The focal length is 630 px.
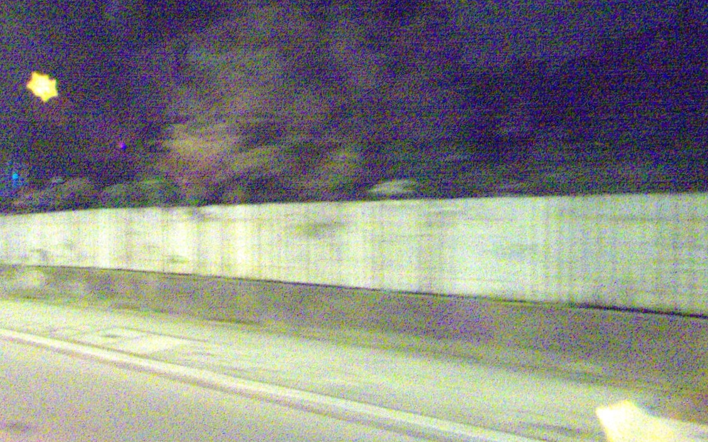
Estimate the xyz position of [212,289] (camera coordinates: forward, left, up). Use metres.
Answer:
(8.17, 1.87, -0.89)

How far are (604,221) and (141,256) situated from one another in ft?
20.6

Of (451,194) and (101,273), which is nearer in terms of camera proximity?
(451,194)

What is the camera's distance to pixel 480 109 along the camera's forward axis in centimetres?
831

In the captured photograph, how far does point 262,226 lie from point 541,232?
332cm

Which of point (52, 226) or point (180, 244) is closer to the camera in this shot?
point (180, 244)

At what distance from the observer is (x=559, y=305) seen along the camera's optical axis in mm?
5967

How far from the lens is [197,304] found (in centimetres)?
831

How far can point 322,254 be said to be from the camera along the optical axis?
745 cm

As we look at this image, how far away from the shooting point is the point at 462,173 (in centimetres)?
721

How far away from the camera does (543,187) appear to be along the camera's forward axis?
7.18 metres

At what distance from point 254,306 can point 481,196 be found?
3.12 meters

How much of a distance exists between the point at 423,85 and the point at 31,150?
25.6 m

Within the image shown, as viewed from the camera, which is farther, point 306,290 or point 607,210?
point 306,290

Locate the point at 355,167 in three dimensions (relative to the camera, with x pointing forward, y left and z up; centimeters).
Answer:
(739, 0, 61)

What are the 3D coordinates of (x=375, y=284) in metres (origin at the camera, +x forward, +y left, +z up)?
(6.96, -0.21, -0.67)

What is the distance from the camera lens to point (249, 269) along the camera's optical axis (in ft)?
26.1

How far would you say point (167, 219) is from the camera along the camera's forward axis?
8818mm

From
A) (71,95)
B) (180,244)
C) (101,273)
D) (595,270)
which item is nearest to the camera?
(595,270)

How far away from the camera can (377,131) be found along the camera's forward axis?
768cm

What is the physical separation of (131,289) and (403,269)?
4522mm

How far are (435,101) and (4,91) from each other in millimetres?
15298

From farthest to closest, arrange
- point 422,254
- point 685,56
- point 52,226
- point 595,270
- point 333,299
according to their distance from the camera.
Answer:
point 685,56, point 52,226, point 333,299, point 422,254, point 595,270
